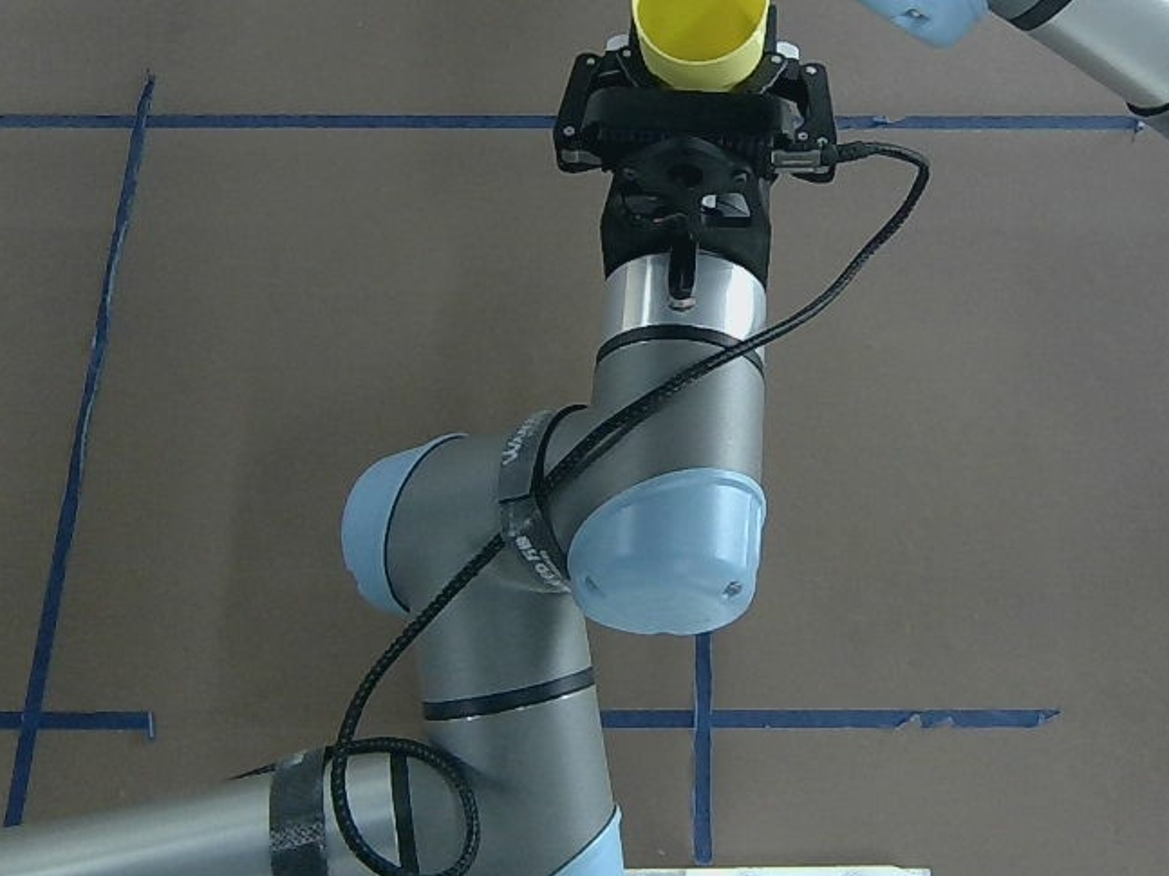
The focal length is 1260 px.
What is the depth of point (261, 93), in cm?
90.1
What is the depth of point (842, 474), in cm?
80.9
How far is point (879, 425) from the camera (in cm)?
82.2
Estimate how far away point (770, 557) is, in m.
0.79
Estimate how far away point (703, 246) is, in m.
0.55
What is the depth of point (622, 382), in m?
0.53
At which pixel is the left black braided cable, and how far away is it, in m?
(365, 665), 0.764 m
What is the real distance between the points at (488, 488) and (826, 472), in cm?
32.5
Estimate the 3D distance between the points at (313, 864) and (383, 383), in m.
0.37
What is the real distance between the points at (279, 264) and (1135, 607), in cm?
60.2
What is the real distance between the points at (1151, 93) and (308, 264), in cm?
62.8
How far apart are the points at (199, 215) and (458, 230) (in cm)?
17.7
